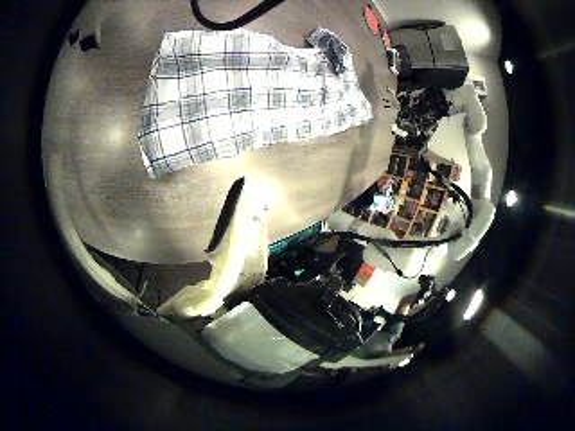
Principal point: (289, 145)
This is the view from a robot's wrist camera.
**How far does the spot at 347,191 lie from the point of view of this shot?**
47.9 cm

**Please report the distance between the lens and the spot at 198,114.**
14.4 cm

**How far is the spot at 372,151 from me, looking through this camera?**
57.5 cm

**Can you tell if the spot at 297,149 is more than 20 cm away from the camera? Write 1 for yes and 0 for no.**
1

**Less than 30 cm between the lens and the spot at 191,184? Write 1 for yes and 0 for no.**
1

